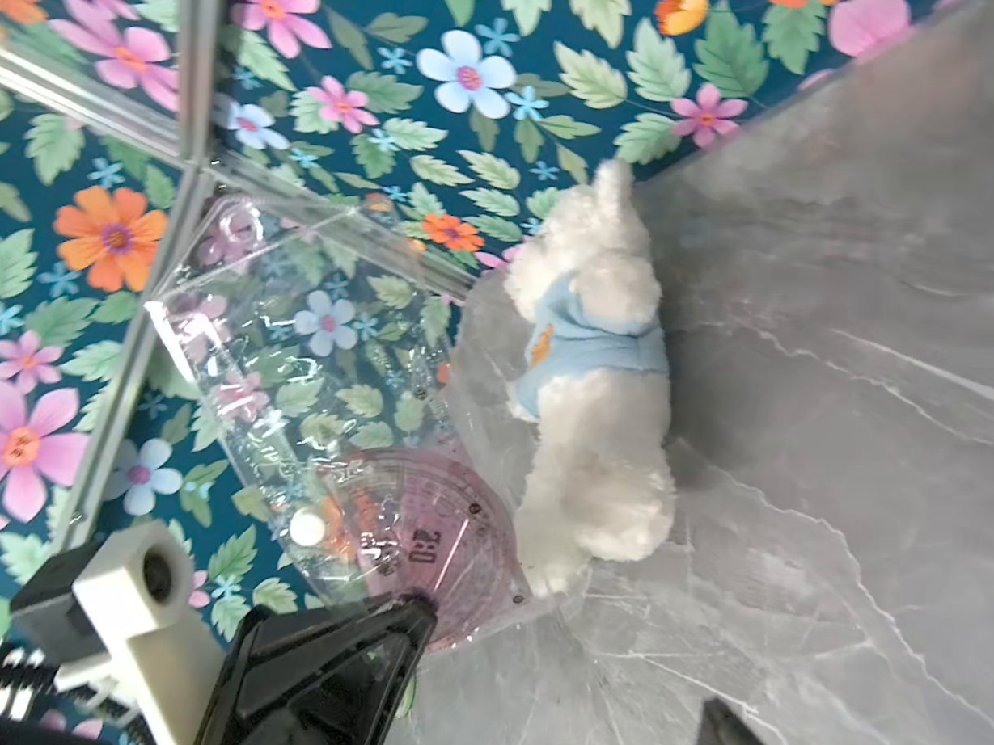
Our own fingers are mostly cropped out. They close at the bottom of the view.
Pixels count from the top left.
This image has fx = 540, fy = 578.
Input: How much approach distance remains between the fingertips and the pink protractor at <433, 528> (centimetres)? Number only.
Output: 11.5
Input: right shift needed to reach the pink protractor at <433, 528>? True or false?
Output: False.
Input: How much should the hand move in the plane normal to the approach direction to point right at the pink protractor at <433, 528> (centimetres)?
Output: left by 2.2 / down by 4.2
